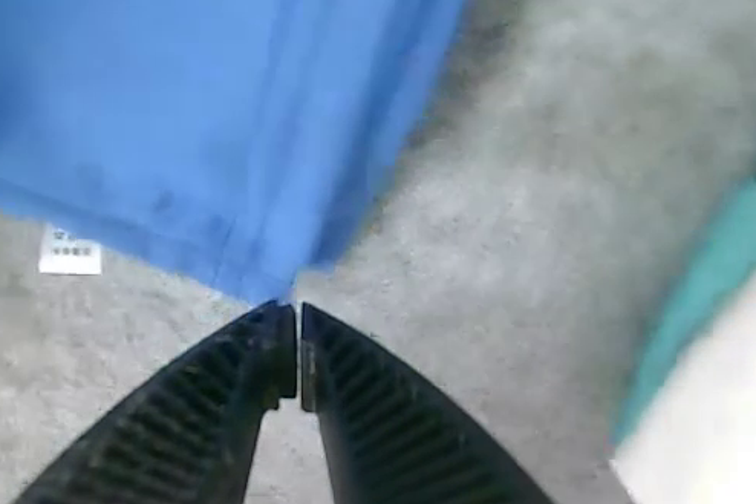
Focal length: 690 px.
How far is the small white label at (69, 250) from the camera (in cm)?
20.0
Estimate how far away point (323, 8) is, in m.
0.148
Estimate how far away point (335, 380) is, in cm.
11.3
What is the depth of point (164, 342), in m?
0.211
